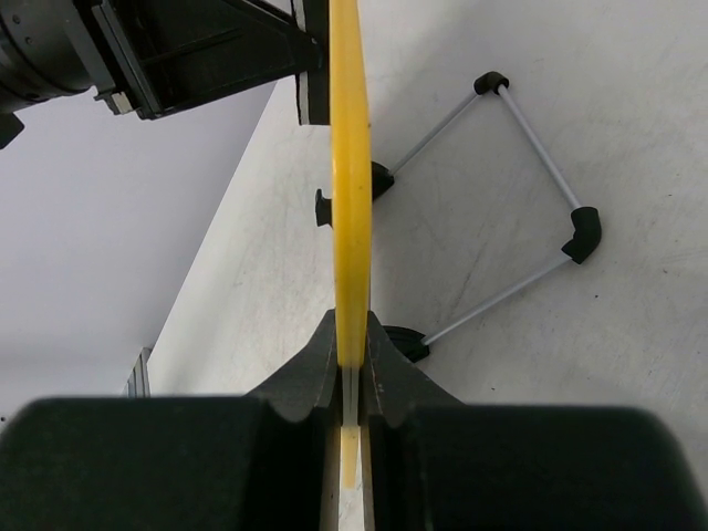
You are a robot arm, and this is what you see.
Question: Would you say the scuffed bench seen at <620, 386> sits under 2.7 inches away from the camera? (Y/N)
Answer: N

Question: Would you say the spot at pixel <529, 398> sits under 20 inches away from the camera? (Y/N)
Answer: Y

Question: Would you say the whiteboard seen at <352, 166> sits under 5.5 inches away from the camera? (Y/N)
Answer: Y

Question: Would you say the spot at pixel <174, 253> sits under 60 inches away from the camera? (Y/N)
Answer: Y

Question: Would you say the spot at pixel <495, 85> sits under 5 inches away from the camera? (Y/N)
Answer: N

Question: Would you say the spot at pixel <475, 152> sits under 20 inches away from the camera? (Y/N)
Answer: Y

